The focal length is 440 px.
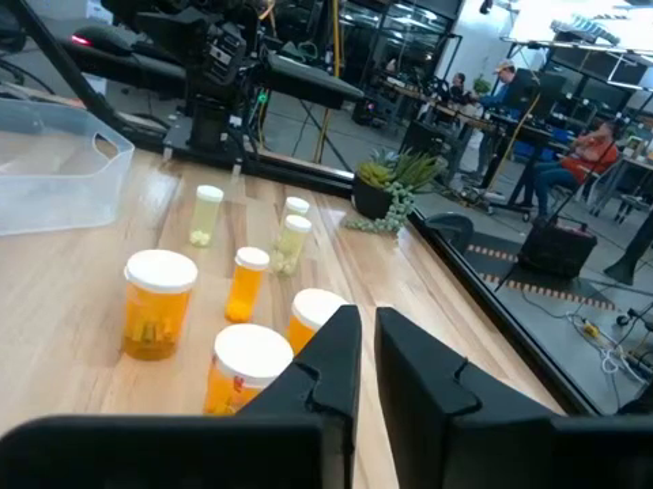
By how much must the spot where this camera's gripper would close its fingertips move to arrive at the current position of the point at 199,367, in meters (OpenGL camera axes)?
(-0.106, -0.073, -0.218)

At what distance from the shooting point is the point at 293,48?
1.600 metres

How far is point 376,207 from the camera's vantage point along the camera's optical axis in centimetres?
72.2

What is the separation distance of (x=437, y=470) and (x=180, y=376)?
280 mm

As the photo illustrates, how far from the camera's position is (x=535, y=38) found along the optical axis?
4.708 m

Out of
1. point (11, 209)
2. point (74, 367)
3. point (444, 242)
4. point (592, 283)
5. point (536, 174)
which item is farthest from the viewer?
point (536, 174)

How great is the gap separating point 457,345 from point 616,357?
298.9 cm

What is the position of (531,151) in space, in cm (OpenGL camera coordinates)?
(230.4, 104.8, -488.9)

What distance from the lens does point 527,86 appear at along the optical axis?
178.40 inches

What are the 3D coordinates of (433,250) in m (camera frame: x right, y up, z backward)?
(0.174, -0.010, -0.713)

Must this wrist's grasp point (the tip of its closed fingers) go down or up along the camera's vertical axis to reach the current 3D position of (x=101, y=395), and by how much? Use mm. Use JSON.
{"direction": "down", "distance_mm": 79}

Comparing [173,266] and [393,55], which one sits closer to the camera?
[173,266]

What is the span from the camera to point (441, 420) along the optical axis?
0.064 m

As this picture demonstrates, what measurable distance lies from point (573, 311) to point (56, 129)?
3588 millimetres

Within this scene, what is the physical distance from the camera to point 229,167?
740 millimetres

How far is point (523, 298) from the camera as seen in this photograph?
3228 millimetres

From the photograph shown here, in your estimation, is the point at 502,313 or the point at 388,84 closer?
the point at 502,313

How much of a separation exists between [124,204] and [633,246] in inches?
190.33

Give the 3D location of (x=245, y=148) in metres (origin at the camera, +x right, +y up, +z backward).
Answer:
(-0.139, 0.165, -0.757)

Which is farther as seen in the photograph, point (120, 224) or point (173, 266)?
point (120, 224)

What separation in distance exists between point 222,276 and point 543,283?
3.744 meters

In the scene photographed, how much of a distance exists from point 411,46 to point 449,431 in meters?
5.267

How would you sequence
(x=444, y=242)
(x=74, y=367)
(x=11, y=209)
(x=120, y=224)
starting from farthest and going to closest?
(x=444, y=242)
(x=120, y=224)
(x=11, y=209)
(x=74, y=367)

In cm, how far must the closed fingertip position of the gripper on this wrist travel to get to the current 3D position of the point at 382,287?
42.8

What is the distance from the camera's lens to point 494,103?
4.706m

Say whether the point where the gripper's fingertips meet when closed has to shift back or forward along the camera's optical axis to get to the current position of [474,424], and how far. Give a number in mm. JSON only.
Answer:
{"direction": "back", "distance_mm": 54}

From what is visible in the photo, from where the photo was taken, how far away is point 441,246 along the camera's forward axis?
0.701m
